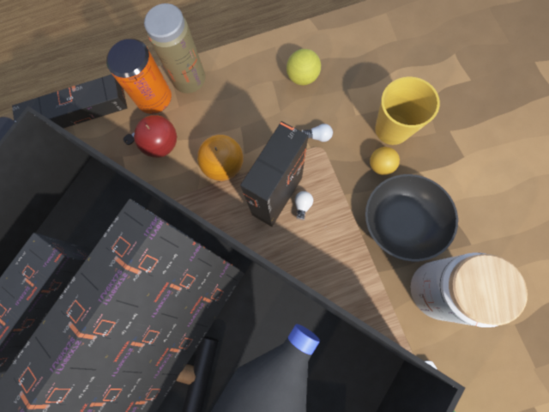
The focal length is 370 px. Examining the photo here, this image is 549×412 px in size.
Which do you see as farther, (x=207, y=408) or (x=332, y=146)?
(x=332, y=146)

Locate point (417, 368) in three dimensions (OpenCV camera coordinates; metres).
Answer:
(0.179, 0.205, 0.487)

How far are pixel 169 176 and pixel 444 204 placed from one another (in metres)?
0.433

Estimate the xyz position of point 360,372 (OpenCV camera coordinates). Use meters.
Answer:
(0.120, 0.234, 0.538)

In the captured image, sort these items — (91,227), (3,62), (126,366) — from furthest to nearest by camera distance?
(3,62) > (91,227) > (126,366)

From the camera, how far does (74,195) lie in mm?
609

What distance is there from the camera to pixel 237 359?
21.44 inches

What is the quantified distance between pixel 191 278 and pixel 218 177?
17.8cm

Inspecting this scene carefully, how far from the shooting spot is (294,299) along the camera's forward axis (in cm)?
56.3

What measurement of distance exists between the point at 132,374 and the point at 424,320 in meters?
0.405

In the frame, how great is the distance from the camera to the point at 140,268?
0.375 metres

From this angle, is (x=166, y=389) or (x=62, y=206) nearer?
(x=166, y=389)

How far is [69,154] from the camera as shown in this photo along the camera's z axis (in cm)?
57.2

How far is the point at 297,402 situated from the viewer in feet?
1.247

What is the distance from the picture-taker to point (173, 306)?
1.461 ft

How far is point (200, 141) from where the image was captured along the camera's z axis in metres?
0.631

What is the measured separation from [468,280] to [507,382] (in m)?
0.216
